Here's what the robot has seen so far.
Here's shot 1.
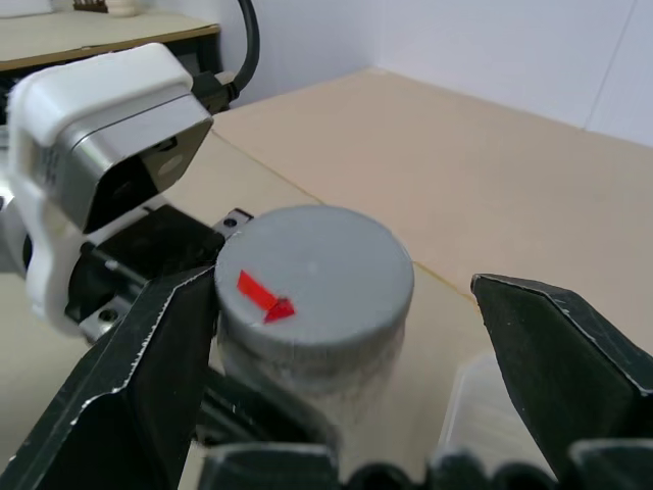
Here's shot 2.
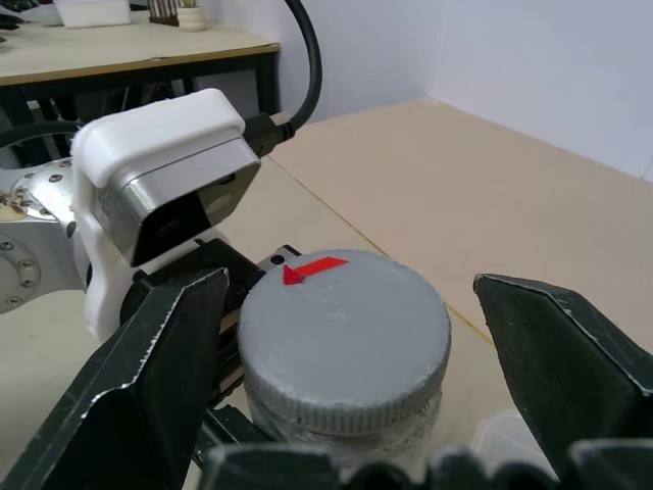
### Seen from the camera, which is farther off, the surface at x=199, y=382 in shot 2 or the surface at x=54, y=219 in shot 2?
I think the surface at x=54, y=219 in shot 2.

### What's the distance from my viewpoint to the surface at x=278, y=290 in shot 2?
That's 9.7 cm.

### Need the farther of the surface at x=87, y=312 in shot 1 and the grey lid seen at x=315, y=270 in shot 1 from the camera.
Farther: the surface at x=87, y=312 in shot 1

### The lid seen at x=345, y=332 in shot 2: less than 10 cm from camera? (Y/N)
Y.

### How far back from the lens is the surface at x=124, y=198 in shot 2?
10.0 cm.

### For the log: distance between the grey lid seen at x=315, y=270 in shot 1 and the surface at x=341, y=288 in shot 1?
Close to 0.7 cm.

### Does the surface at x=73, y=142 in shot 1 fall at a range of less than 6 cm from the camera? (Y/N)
N.

